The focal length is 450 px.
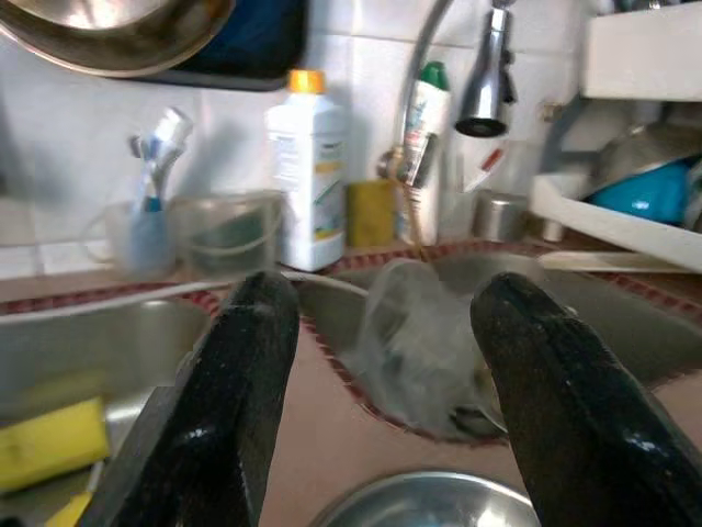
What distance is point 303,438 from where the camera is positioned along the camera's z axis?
27.9cm

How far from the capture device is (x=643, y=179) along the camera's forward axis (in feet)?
2.047

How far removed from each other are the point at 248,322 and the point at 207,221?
0.399m

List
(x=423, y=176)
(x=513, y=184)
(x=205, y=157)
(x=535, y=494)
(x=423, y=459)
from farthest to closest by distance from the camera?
(x=513, y=184) > (x=423, y=176) > (x=205, y=157) > (x=423, y=459) > (x=535, y=494)

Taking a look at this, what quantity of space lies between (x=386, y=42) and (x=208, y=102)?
0.802 ft

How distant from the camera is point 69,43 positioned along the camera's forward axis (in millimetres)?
396

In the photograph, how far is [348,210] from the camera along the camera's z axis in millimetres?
613

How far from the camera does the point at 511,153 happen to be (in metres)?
0.671

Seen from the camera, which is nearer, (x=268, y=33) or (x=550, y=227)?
(x=268, y=33)

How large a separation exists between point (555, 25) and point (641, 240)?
14.67 inches

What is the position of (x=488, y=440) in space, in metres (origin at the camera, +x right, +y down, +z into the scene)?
(0.085, 0.114, 0.280)

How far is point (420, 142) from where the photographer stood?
1.946 ft

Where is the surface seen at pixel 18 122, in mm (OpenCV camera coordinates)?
(-338, -139, 443)

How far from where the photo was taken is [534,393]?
0.245 ft

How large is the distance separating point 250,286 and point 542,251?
2.094 feet

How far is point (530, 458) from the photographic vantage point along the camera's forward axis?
7.7 cm

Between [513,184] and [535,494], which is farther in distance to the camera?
[513,184]
